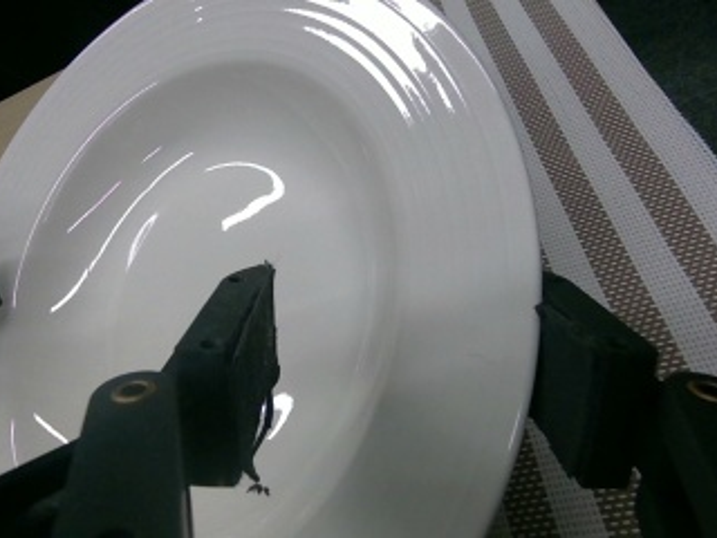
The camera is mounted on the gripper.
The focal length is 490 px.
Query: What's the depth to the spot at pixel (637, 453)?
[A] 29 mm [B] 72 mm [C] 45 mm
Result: [B]
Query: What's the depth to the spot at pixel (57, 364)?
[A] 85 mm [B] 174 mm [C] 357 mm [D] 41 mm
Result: [B]
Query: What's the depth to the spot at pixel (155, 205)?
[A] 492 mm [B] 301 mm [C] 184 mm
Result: [C]
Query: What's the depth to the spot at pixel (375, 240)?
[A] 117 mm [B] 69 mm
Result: [A]
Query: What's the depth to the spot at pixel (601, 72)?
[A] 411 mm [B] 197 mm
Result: [B]
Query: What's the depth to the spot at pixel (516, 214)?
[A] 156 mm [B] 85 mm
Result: [B]
